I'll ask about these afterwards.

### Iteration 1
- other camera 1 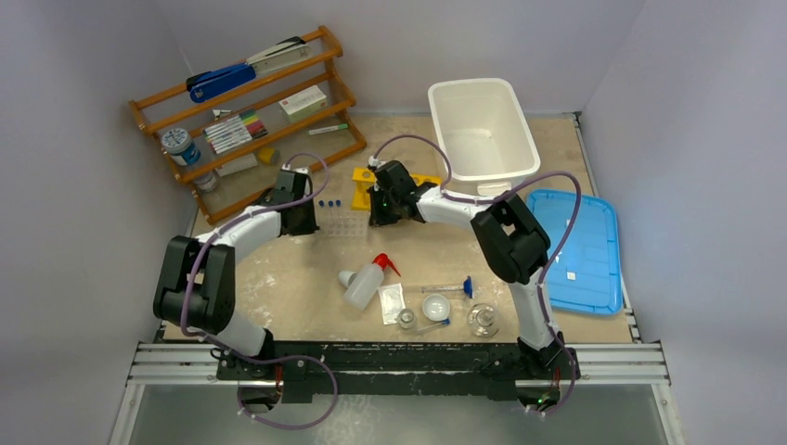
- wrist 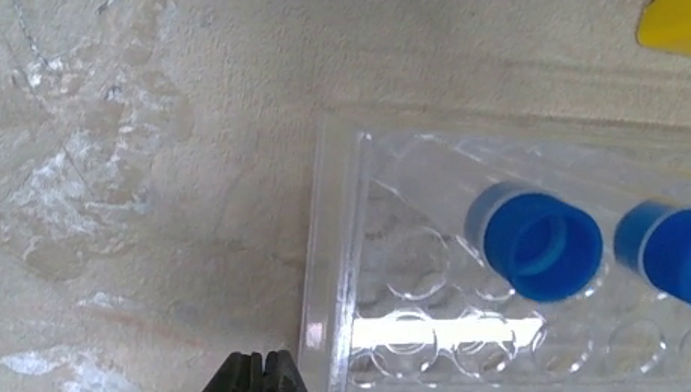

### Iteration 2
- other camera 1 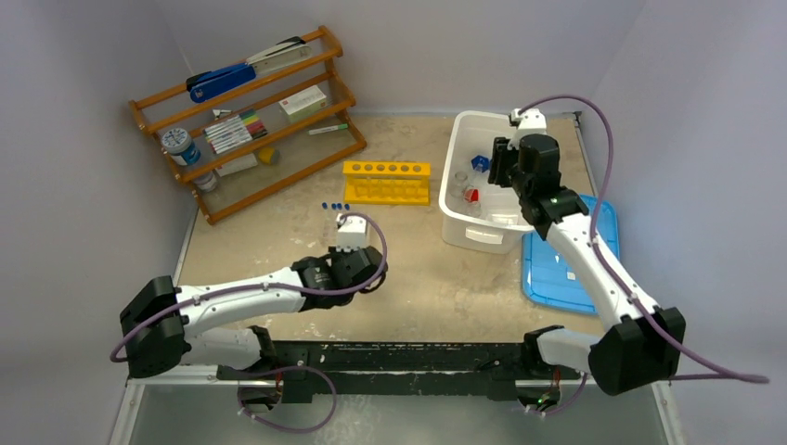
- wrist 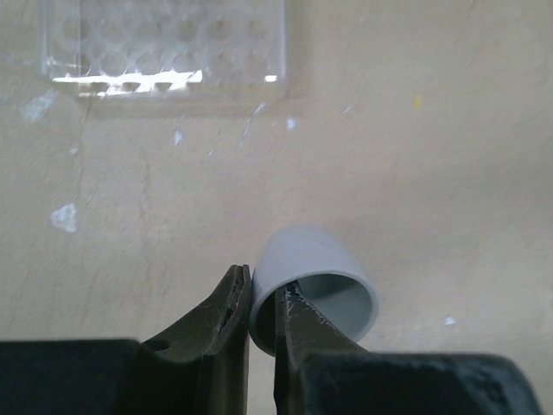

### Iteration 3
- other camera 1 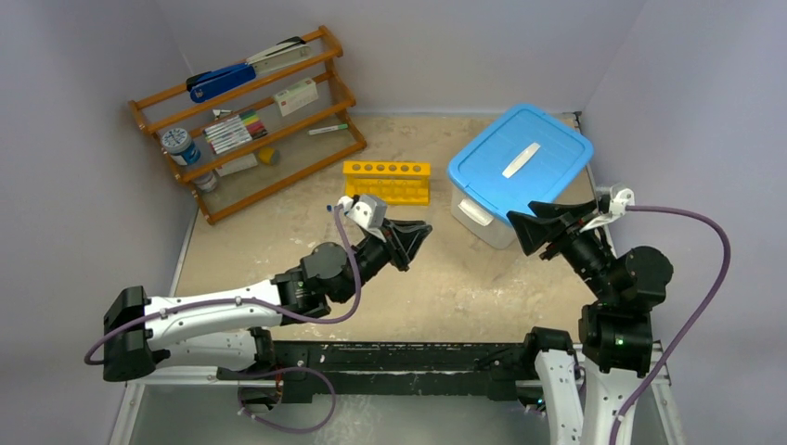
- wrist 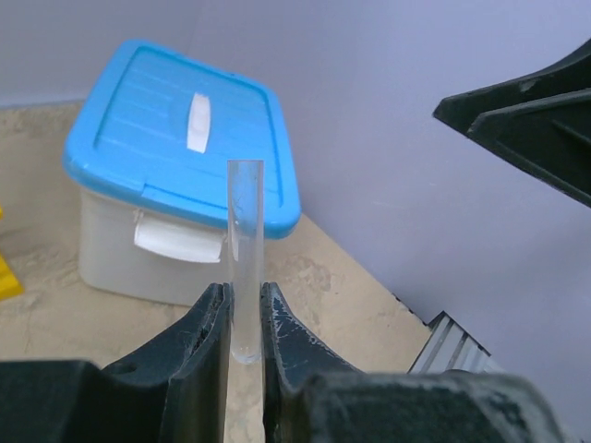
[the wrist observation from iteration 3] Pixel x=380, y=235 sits 28.9 inches from the camera.
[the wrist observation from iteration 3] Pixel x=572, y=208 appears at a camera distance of 21.9 inches.
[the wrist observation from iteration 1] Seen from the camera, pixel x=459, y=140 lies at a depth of 6.6 inches.
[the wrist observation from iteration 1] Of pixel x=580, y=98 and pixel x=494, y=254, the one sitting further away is pixel x=580, y=98.
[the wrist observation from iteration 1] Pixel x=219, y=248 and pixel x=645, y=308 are 4.8 inches apart.
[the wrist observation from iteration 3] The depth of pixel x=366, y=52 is 25.5 inches.
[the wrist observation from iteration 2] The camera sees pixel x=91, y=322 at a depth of 9.1 inches.
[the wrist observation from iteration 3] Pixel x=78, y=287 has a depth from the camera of 17.4 inches.
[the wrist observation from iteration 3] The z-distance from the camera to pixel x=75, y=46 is 25.5 inches.
